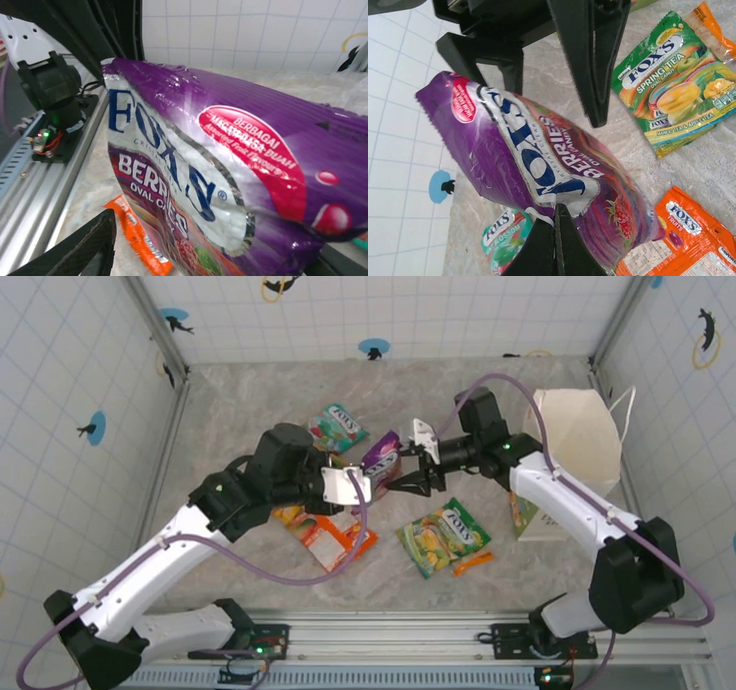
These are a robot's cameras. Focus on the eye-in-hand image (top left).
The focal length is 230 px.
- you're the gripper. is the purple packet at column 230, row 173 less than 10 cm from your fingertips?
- yes
